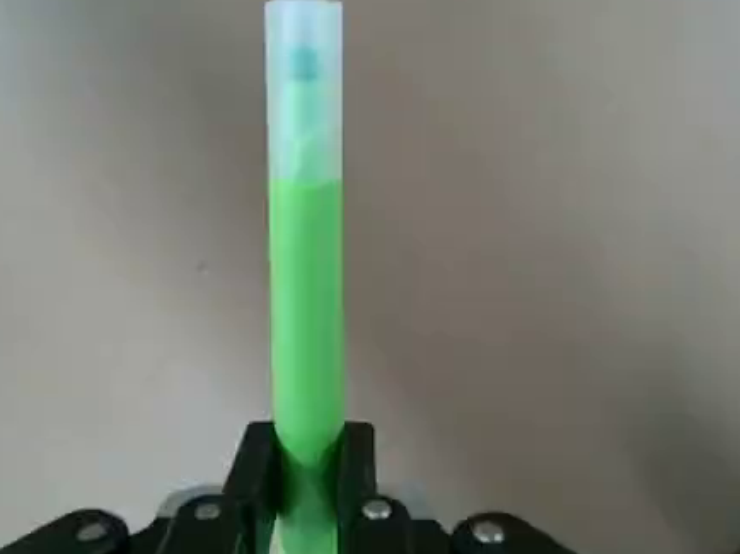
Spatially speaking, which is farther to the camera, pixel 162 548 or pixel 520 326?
pixel 520 326

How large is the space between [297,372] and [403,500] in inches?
10.11

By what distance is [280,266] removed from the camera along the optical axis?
0.447 ft

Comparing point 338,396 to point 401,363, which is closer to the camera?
point 338,396

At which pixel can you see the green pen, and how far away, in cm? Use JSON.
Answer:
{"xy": [306, 268], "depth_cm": 13.4}

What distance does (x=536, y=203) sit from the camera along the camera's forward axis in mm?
346

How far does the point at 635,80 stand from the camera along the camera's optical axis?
33.6cm

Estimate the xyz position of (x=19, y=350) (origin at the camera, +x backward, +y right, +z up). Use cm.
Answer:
(-35.8, -19.3, -4.0)

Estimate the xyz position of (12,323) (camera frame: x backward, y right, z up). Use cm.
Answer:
(-35.6, -19.6, -2.5)

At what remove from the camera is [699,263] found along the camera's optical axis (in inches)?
13.82

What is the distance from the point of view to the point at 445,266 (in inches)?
13.84

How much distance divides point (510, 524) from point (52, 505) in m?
0.347

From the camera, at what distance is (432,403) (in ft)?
1.192

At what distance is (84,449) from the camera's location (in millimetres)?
367

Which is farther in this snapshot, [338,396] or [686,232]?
[686,232]

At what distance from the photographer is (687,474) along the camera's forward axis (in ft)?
1.211

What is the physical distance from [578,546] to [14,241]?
1.152 feet

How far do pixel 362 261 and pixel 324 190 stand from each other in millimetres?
219
